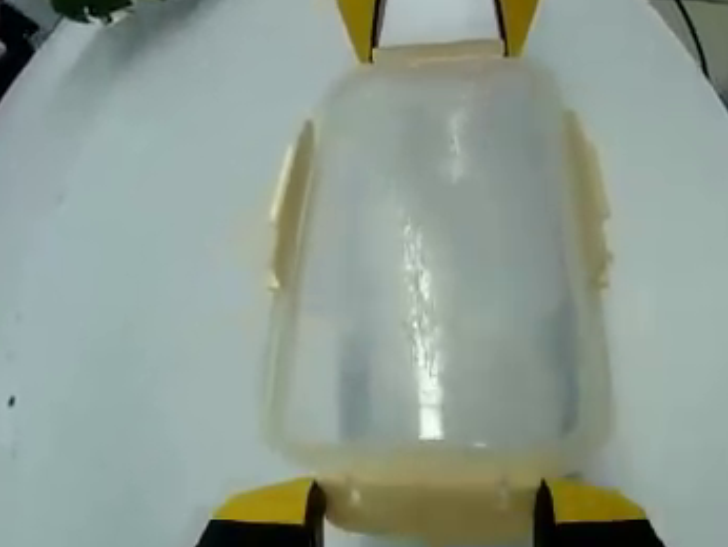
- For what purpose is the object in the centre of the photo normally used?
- It is normally used for storing food and keeping it fresh.
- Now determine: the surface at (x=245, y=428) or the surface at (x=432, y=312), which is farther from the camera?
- the surface at (x=245, y=428)
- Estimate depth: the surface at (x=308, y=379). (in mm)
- roughly 198mm
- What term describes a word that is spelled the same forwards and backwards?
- Such a word is called a palindrome.
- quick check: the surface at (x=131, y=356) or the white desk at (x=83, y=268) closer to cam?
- the surface at (x=131, y=356)
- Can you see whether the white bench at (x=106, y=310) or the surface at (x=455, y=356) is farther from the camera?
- the white bench at (x=106, y=310)
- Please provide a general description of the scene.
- A transparent plastic container with cream-coloured clips along its sides rests on a white surface. Yellow and black gripper parts are visible at the top and bottom of the view. Some green leaves appear at the upper left, and a dark cable is visible at the upper right.
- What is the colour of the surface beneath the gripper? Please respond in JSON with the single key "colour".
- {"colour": "white"}
